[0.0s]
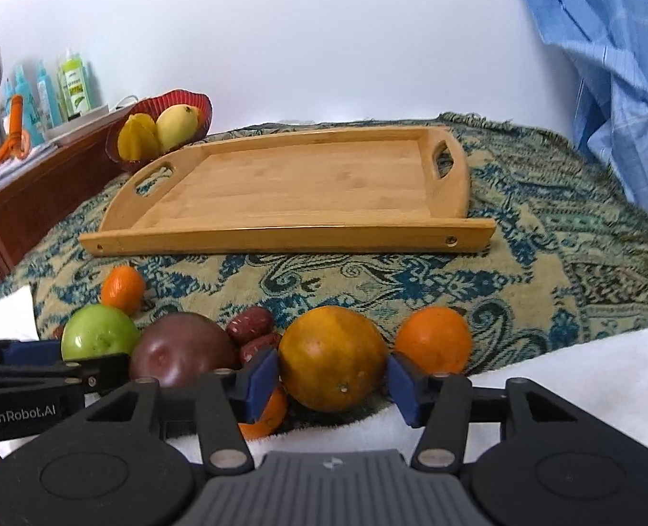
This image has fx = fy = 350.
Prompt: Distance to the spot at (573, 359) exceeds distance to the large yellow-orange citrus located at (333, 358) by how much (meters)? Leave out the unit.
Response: 0.020

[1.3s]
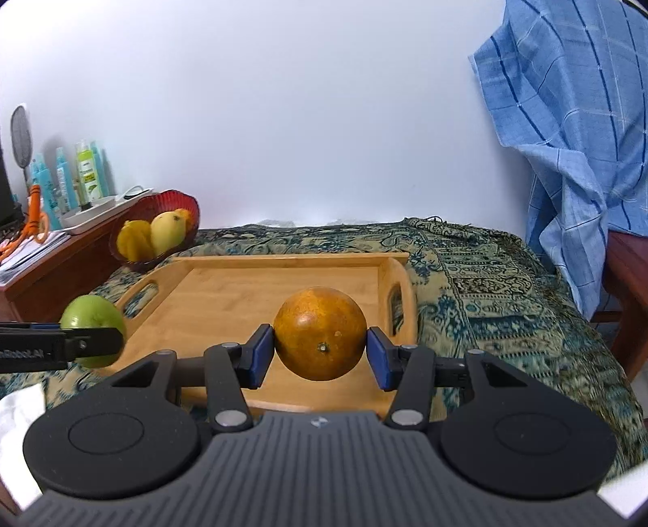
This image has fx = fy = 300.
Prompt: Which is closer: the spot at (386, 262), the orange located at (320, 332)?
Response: orange located at (320, 332)

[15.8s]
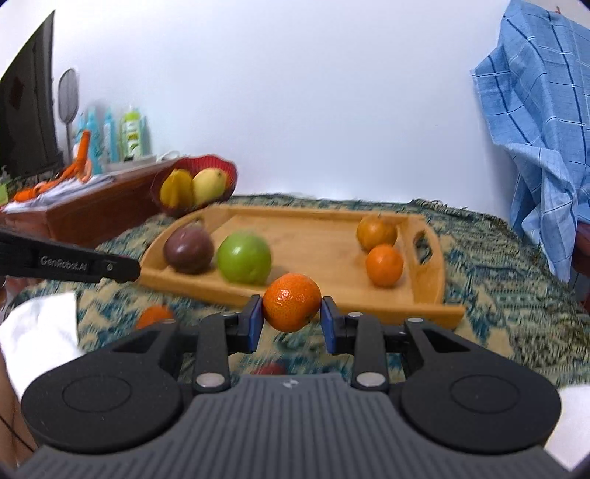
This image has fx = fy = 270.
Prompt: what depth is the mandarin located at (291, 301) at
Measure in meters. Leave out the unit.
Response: 0.132

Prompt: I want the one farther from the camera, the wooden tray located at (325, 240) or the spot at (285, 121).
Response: spot at (285, 121)

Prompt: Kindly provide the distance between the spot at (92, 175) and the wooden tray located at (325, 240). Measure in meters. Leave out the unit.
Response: 0.649

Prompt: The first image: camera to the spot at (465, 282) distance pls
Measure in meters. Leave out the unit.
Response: 0.229

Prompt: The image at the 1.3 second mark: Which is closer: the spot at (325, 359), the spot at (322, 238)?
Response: spot at (325, 359)

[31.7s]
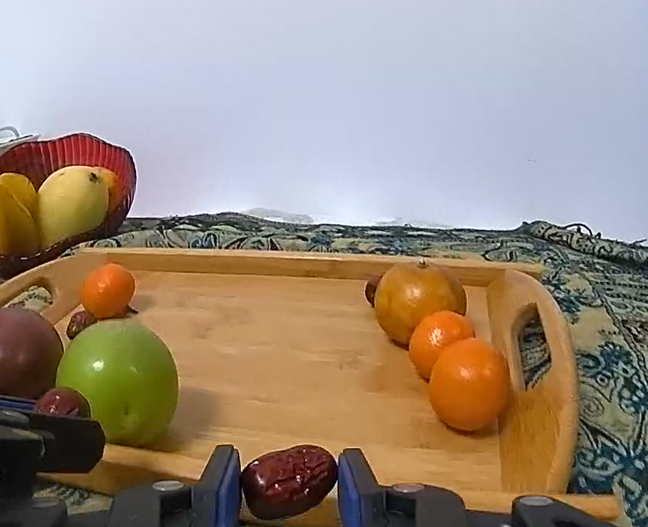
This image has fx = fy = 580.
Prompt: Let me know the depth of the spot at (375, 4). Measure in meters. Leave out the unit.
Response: 0.662

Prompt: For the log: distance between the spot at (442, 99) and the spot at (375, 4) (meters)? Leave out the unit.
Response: 0.142

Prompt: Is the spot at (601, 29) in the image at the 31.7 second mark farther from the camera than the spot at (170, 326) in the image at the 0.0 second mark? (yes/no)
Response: yes

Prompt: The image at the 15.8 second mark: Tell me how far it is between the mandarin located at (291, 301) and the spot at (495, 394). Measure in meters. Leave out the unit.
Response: 0.102

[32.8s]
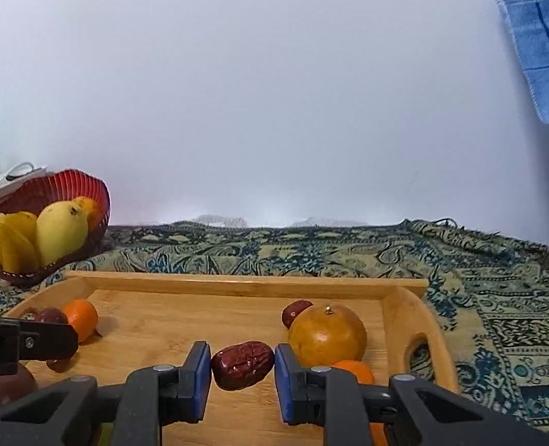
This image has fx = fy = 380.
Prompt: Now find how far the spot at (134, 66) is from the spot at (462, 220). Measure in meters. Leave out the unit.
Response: 0.626

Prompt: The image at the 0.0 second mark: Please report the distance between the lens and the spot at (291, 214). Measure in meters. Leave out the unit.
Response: 0.312

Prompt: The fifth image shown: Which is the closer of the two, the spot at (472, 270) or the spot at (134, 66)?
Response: spot at (472, 270)

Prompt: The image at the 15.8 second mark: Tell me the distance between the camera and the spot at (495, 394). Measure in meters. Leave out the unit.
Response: 0.042

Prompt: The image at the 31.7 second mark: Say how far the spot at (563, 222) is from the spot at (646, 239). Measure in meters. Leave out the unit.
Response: 0.119

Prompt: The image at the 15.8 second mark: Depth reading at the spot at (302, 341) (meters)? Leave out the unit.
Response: 0.229

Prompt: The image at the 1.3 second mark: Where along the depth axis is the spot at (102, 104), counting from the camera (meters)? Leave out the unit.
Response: 0.677

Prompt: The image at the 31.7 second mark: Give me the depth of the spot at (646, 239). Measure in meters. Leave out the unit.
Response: 0.676

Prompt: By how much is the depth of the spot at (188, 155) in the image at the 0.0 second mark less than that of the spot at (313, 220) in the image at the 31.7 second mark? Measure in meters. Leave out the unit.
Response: 0.288

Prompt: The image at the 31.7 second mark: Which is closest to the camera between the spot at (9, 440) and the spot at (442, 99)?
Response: spot at (9, 440)

